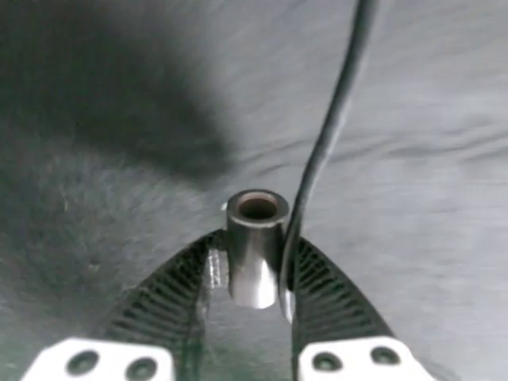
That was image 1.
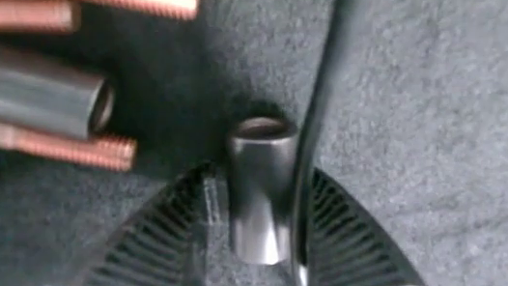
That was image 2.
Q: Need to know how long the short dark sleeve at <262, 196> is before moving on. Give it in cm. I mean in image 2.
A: approx. 3.8 cm
